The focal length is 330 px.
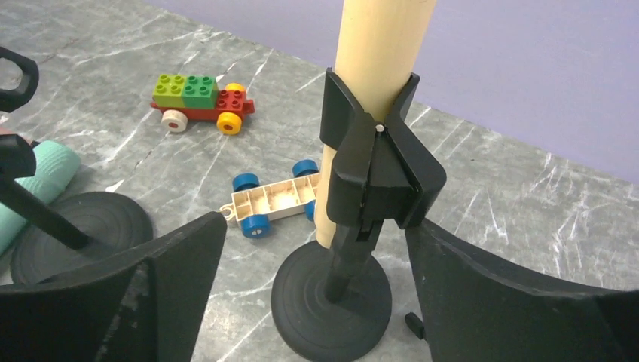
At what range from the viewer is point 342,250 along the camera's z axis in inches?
6.65

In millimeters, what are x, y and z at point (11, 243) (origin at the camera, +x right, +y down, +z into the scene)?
(-298, 61, 308)

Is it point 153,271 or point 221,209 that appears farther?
point 221,209

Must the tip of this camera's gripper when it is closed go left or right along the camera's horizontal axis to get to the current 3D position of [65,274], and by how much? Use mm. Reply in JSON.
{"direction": "left", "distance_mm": 55}

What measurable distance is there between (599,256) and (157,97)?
0.509m

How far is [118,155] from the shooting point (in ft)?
1.210

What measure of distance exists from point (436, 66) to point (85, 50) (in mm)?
479

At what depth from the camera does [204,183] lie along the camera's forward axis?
35.8 cm

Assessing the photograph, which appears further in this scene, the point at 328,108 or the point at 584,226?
the point at 584,226

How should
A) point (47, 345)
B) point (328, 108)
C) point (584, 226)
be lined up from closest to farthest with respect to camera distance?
point (47, 345), point (328, 108), point (584, 226)

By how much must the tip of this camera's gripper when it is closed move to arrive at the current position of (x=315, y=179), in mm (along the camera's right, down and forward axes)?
(-5, -19, 195)

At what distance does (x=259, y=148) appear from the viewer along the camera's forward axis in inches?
15.24

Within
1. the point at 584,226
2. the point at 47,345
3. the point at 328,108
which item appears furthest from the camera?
the point at 584,226

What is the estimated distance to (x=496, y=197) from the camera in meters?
0.373

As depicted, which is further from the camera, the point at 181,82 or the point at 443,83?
the point at 443,83

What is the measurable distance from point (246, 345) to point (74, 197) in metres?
0.224

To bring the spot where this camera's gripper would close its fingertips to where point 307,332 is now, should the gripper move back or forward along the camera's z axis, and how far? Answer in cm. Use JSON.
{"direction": "forward", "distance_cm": 12.4}

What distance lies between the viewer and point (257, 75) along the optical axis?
452 mm

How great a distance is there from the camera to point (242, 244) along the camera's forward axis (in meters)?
0.324

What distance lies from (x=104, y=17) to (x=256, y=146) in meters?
0.349

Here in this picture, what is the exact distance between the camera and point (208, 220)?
0.131 m

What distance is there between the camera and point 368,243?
0.525ft

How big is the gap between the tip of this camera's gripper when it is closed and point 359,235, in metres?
0.024

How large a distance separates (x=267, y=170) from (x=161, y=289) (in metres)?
0.282

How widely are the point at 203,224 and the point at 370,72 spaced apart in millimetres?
90

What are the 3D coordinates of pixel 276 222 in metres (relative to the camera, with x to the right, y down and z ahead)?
(-0.051, 0.044, 0.339)

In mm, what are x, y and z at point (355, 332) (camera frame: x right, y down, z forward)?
(25, 130, 276)
